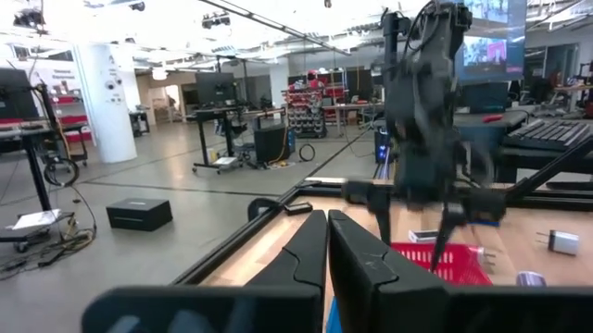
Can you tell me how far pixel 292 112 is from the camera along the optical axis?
532.2 centimetres

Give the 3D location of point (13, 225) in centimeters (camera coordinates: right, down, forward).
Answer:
(-271.0, 53.1, 281.9)

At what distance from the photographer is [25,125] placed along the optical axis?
2.568 m

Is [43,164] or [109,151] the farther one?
[109,151]

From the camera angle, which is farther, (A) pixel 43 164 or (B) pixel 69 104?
(B) pixel 69 104

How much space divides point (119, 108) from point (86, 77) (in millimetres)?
624

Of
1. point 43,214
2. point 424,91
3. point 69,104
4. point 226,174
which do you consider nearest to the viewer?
point 424,91

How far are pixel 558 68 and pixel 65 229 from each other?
258.49 inches

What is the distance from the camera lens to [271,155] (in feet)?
14.485

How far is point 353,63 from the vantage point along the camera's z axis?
5230 millimetres

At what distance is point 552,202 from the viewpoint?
0.618 meters

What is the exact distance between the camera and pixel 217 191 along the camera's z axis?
356.4 cm

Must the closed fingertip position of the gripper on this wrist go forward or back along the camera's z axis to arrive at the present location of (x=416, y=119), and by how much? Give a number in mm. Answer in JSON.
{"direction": "forward", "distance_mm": 213}

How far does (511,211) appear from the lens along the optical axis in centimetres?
62.1

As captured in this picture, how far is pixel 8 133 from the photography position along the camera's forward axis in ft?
7.574

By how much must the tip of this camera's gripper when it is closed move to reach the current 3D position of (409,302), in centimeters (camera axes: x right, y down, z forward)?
(0.7, 0.1, -6.4)

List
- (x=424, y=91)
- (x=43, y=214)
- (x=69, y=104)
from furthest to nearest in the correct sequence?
(x=69, y=104) → (x=43, y=214) → (x=424, y=91)

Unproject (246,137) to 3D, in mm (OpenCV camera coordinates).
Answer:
(-922, -555, 5207)

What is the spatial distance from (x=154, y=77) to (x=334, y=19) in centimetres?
332.7

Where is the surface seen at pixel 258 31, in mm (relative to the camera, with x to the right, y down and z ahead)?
(-698, -2332, 5066)

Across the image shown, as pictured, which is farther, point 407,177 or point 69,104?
point 69,104

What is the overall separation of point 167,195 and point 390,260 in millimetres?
3836

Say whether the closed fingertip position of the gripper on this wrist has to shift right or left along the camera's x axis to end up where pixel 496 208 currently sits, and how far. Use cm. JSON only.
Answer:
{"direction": "right", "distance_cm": 21.1}

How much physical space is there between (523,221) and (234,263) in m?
0.551

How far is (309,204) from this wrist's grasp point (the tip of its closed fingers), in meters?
0.616

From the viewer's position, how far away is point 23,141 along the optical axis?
2.494m

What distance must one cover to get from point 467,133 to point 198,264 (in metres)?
0.850
